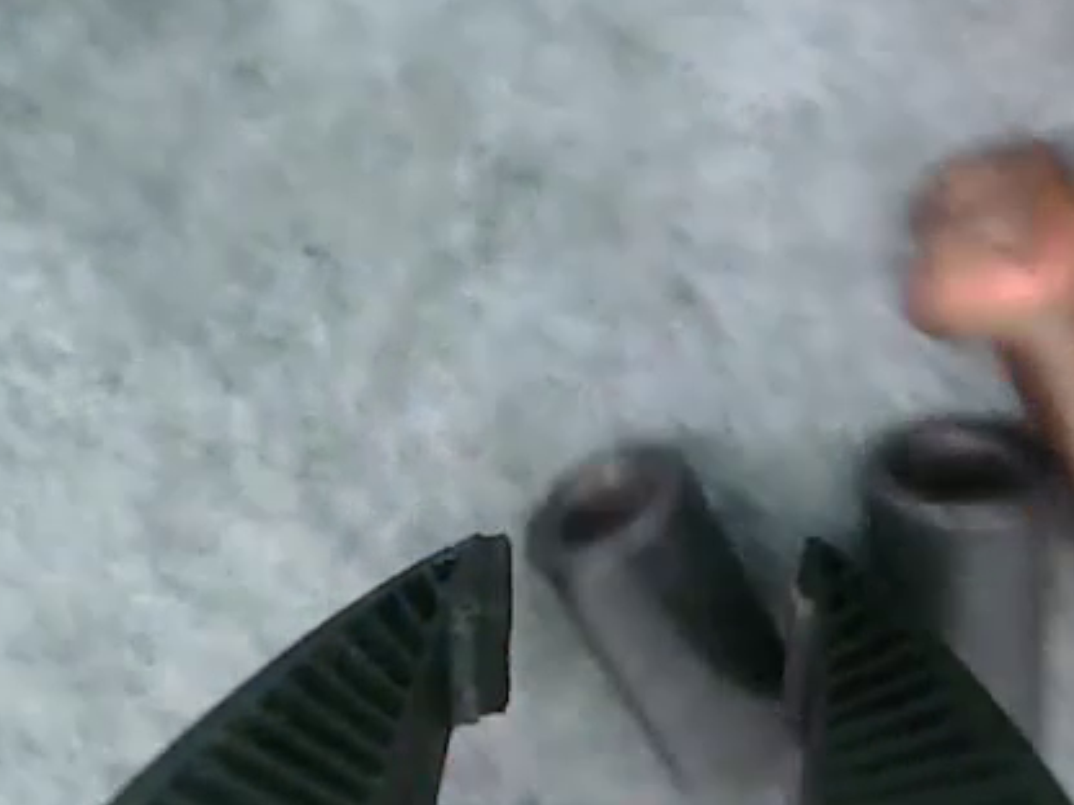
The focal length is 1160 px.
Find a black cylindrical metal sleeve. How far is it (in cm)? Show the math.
Pixel: (959, 486)
Edges: (871, 575), (1052, 580)
Apparent span = √((1052 - 871)² + (580 - 575)²) = 181 px
Physical span ≈ 1.7 cm
Distance = focal length · physical span / apparent span = 1160 · 1.7 / 181 = 10.9 cm
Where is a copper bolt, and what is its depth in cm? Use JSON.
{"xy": [1023, 238], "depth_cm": 9.9}
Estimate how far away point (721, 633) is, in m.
0.116
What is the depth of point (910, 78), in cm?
10.9
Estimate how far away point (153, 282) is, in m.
0.116
